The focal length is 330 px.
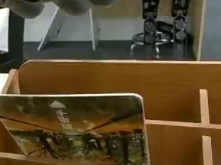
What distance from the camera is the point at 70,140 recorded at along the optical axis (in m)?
0.126

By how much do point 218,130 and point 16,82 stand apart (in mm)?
102

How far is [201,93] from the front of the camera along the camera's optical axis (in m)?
0.166

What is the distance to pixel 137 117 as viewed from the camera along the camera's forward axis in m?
0.111

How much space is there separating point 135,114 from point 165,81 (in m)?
0.067

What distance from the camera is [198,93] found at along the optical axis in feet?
0.569

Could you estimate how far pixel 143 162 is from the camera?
13.5 cm

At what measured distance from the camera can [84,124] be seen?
0.117 meters

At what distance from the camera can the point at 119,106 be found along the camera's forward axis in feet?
0.352

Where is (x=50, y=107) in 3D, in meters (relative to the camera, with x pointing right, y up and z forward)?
(-0.020, -0.008, 0.111)

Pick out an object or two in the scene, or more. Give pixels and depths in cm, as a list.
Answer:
- card (74, 128): 11.9 cm

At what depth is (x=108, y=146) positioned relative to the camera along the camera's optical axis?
12.7cm

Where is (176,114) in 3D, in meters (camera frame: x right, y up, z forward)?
(0.031, -0.016, 0.179)
